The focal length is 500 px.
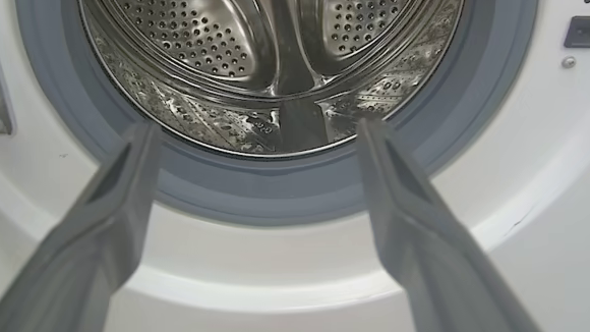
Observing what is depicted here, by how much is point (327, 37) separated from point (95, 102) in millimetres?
472

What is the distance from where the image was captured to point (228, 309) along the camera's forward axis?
0.450m

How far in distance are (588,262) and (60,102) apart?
44.7 centimetres

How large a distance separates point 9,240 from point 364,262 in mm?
294

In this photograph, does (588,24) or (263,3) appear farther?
(263,3)

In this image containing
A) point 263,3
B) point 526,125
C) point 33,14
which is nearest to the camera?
point 33,14

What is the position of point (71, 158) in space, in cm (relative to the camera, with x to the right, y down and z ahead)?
(-17.1, -0.6, 37.5)

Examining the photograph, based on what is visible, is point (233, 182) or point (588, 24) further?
point (233, 182)

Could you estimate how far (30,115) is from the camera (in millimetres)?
352

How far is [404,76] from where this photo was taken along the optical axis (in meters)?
0.707

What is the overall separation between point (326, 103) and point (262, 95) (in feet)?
0.338

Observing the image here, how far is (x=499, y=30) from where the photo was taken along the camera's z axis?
1.097 ft

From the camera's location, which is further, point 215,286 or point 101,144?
point 215,286

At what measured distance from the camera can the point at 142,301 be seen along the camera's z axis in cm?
43.8

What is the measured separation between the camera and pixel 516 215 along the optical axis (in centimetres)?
41.4

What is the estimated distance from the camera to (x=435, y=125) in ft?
1.266

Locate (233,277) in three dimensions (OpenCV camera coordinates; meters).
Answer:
(-0.055, 0.098, 0.454)

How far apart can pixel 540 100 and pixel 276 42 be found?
0.457m

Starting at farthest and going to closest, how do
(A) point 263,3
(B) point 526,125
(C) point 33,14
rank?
(A) point 263,3, (B) point 526,125, (C) point 33,14

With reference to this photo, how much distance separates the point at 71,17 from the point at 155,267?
0.731 feet

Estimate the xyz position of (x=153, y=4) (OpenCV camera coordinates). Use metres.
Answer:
(-0.210, -0.237, 0.704)

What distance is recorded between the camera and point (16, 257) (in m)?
0.400

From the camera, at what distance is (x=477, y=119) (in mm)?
375
